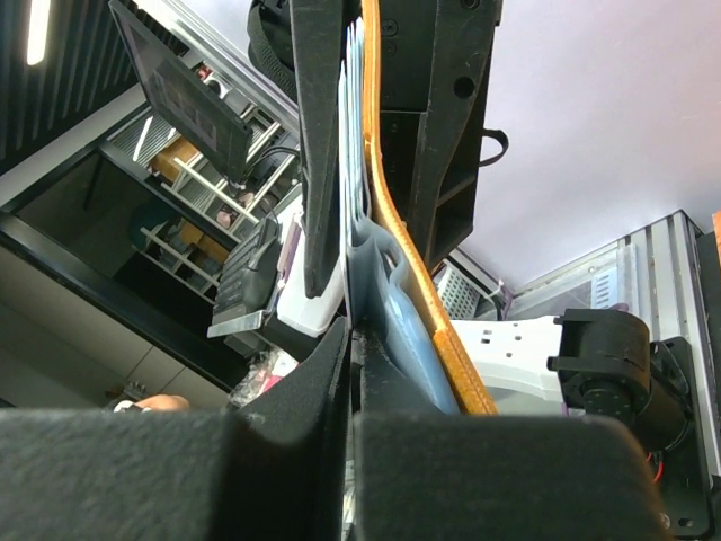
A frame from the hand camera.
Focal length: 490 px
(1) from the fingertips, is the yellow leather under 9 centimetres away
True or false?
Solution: True
